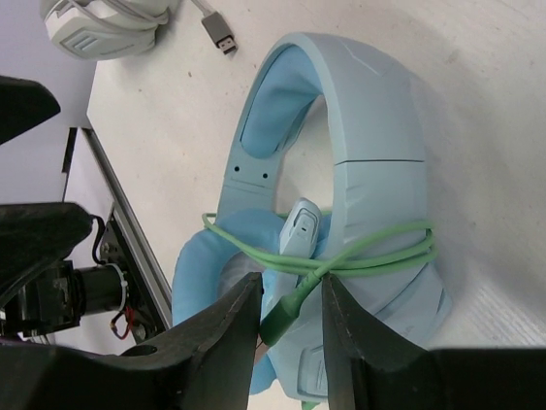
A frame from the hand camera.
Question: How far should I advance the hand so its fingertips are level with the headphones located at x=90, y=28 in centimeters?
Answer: about 30.4 cm

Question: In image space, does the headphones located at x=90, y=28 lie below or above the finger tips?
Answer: above

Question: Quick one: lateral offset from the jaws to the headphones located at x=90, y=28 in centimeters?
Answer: left by 20.6 cm

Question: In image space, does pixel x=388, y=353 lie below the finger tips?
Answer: yes

